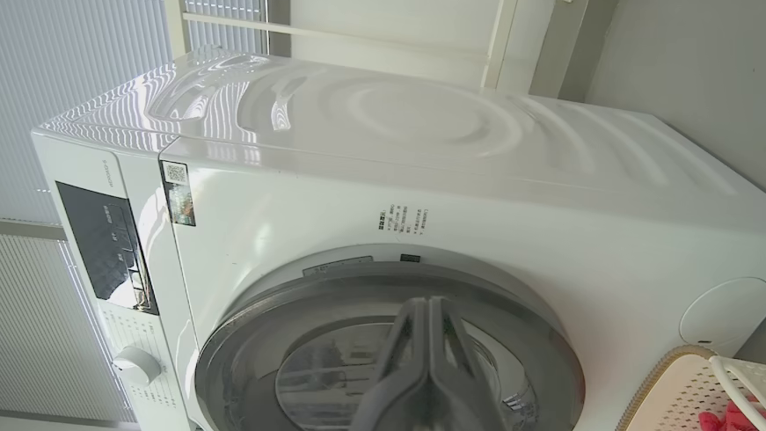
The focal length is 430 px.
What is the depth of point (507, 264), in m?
0.440
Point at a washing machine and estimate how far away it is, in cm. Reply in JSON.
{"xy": [288, 192], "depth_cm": 42.0}
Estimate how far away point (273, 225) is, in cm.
43.6
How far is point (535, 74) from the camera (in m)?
1.183
